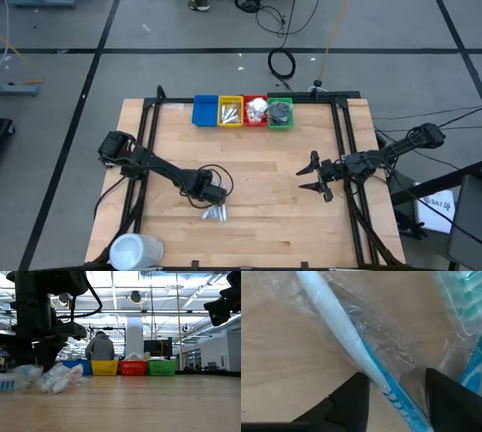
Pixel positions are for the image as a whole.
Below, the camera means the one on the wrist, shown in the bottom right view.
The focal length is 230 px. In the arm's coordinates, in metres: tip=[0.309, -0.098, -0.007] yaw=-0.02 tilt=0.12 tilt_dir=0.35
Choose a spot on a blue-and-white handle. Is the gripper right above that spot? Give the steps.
Blue-and-white handle: at (393, 401)
Where the gripper would land: (395, 376)
Offset right in the image: about -0.002 m
Offset up in the image: about -0.009 m
Image right, in the arm's axes = (cos(yaw), sin(yaw)) = (cos(-0.02), sin(-0.02)) = (1.000, -0.020)
Image up, in the arm's axes = (-sin(yaw), cos(yaw)) = (0.020, 1.000)
Move = offset right * image right + offset up * image up = -0.002 * (1.000, -0.020) + (-0.009) * (0.020, 1.000) = (-0.002, -0.009) m
New position = tip + move = (0.309, -0.098) + (-0.002, -0.009) = (0.307, -0.107) m
Length of the move = sqrt((-0.002)^2 + (-0.009)^2) = 0.009 m
Lined up (within 0.02 m)? 0.009 < 0.02, so yes
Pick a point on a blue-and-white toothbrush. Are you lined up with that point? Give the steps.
Blue-and-white toothbrush: at (348, 341)
Where the gripper would land: (395, 376)
Offset right in the image: about -0.021 m
Offset up in the image: about 0.019 m
Image right, in the arm's axes = (cos(yaw), sin(yaw)) = (cos(-0.02), sin(-0.02)) = (1.000, -0.020)
Image up, in the arm's axes = (-sin(yaw), cos(yaw)) = (0.020, 1.000)
Move = offset right * image right + offset up * image up = -0.021 * (1.000, -0.020) + 0.019 * (0.020, 1.000) = (-0.021, 0.019) m
New position = tip + move = (0.309, -0.098) + (-0.021, 0.019) = (0.288, -0.079) m
Length of the move = sqrt((-0.021)^2 + 0.019^2) = 0.028 m
Lined up (within 0.02 m)? 0.028 >= 0.02, so no
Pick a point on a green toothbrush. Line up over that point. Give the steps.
Green toothbrush: at (475, 278)
Where the gripper would land: (395, 376)
Offset right in the image: about 0.038 m
Offset up in the image: about 0.046 m
Image right, in the arm's axes = (cos(yaw), sin(yaw)) = (cos(-0.02), sin(-0.02)) = (1.000, -0.020)
Image up, in the arm's axes = (-sin(yaw), cos(yaw)) = (0.020, 1.000)
Move = offset right * image right + offset up * image up = 0.038 * (1.000, -0.020) + 0.046 * (0.020, 1.000) = (0.039, 0.045) m
New position = tip + move = (0.309, -0.098) + (0.039, 0.045) = (0.348, -0.053) m
Length of the move = sqrt(0.039^2 + 0.045^2) = 0.060 m
Lined up to begin with (within 0.02 m)? 0.060 >= 0.02, so no
